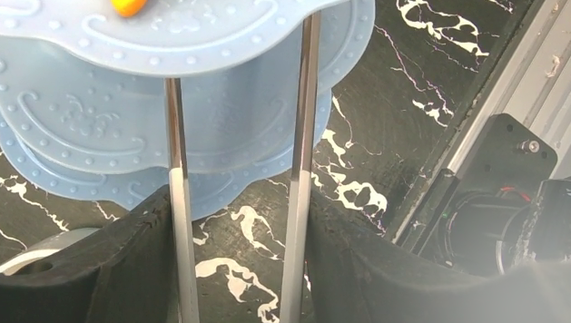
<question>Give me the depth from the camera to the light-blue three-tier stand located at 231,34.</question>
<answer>3.3in</answer>
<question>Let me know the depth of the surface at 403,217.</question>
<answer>12.8in</answer>
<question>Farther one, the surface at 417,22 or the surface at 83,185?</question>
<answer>the surface at 417,22</answer>
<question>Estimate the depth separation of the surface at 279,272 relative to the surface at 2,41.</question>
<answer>5.8in</answer>
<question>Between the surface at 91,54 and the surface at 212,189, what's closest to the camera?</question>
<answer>the surface at 91,54</answer>
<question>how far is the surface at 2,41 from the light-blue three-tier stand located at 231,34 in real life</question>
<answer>5.0in</answer>
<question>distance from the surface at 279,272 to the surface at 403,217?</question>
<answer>4.3in</answer>
